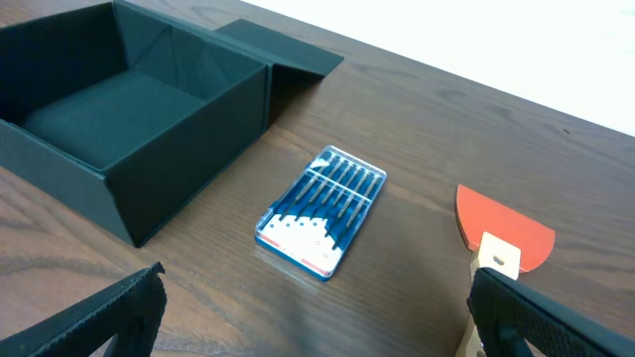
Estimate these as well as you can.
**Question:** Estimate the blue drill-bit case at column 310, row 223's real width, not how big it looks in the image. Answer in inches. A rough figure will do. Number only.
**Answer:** 3

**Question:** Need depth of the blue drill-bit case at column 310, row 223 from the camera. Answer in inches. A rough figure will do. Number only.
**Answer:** 11

